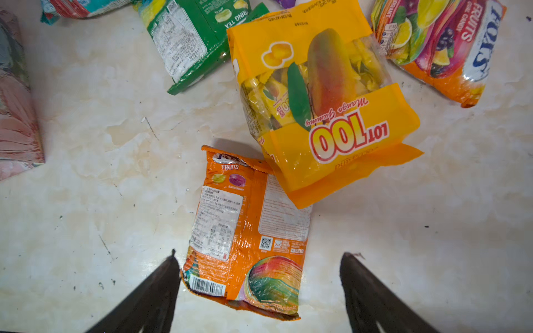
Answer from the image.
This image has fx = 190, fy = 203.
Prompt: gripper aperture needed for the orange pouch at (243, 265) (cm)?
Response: 11.7

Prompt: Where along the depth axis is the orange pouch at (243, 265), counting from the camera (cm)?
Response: 17.8

